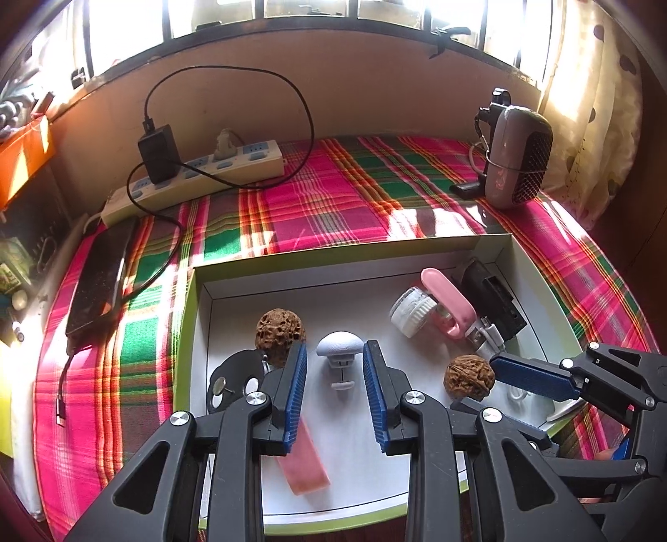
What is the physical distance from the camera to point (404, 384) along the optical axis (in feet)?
0.29

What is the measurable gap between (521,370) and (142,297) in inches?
10.75

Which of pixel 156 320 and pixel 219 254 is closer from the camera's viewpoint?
pixel 156 320

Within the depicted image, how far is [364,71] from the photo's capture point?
30.2cm

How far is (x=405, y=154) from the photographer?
0.35 metres

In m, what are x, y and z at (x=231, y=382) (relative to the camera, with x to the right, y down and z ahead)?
(-0.052, 0.051, 0.118)

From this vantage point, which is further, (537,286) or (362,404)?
(537,286)

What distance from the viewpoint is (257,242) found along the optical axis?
20.8cm

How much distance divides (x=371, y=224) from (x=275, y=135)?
0.25 m

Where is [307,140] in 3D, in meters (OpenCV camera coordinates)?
(-0.043, -0.230, 0.367)

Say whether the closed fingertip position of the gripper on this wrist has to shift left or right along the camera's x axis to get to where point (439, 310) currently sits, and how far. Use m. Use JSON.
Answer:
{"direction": "right", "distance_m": 0.070}

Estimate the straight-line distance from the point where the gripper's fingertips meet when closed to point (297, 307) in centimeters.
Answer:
4.9

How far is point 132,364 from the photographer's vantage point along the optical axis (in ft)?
0.45

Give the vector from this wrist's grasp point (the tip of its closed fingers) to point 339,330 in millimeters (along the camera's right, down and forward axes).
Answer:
(4, -5, 29)

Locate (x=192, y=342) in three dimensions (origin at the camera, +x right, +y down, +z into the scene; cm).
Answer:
(-7.9, 3.3, 12.5)

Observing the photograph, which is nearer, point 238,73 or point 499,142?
point 499,142

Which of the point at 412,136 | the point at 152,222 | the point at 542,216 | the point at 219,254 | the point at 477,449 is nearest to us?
the point at 477,449

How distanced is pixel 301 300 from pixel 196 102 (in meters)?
0.34

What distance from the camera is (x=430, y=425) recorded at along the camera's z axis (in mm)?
64

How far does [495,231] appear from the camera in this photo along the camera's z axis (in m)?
0.23

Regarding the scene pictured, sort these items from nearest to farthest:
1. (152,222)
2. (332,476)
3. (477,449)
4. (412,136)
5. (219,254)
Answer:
(477,449) < (332,476) < (219,254) < (152,222) < (412,136)

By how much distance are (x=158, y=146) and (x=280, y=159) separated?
0.15 metres

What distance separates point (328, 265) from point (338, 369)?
2.60 inches

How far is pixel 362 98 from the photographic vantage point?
341mm

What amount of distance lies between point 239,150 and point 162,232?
14.9cm

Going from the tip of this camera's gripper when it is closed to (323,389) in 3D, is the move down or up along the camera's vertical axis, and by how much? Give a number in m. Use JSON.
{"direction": "down", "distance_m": 0.025}

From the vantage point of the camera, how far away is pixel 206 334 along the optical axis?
148 millimetres
